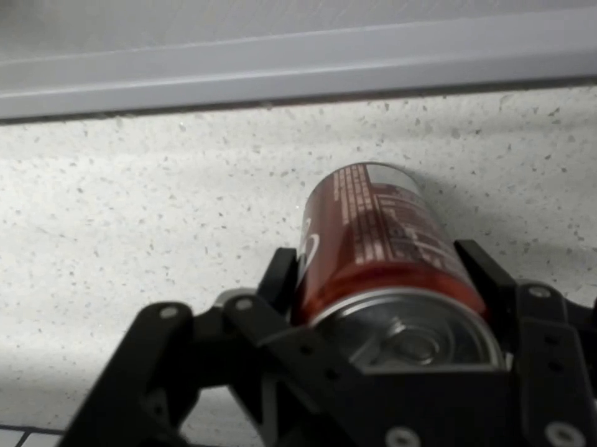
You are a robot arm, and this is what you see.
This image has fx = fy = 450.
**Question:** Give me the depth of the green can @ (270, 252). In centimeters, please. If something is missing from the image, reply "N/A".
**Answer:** N/A

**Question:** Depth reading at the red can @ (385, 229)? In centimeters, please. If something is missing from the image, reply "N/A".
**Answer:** Around 14.1 cm

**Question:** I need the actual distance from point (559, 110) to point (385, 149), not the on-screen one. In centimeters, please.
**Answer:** Around 6.9 cm

